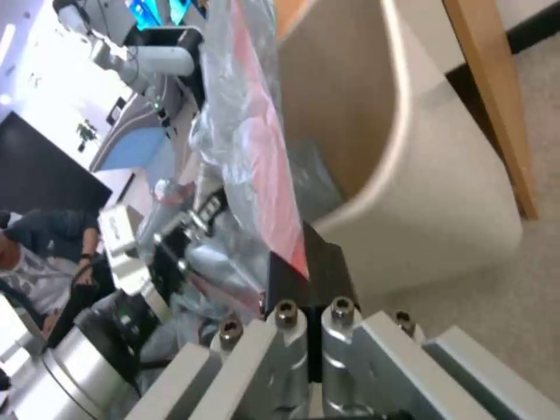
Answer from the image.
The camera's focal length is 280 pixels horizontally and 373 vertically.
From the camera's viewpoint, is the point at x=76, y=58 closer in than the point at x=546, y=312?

No

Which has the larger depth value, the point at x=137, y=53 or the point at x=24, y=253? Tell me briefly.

Looks like the point at x=137, y=53.

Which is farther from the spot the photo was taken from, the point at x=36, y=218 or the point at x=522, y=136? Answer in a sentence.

The point at x=36, y=218, it's more distant.

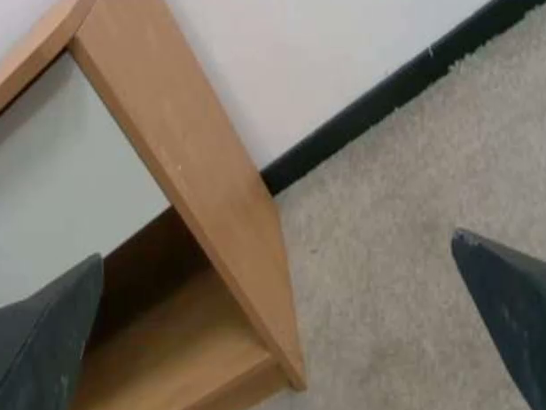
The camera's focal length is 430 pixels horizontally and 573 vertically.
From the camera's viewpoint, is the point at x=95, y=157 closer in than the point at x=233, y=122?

Yes

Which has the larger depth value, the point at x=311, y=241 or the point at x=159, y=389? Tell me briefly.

Looks like the point at x=311, y=241.

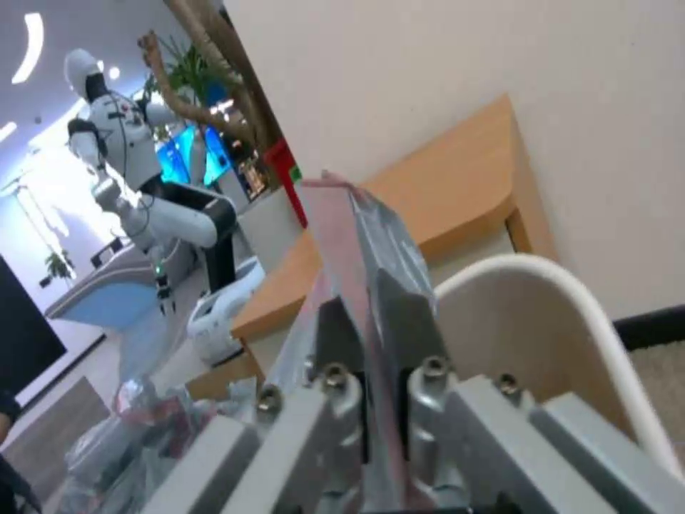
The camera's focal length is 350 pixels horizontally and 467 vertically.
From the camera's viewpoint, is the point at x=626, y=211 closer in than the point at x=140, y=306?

Yes

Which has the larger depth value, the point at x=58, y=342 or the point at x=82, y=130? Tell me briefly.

Looks like the point at x=58, y=342.

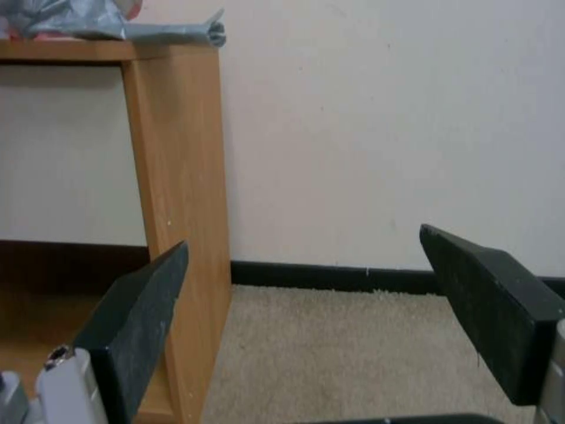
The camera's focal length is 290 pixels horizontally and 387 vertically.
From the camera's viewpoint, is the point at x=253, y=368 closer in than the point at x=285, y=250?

Yes

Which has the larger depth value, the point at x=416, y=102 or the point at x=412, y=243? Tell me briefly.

Looks like the point at x=412, y=243.

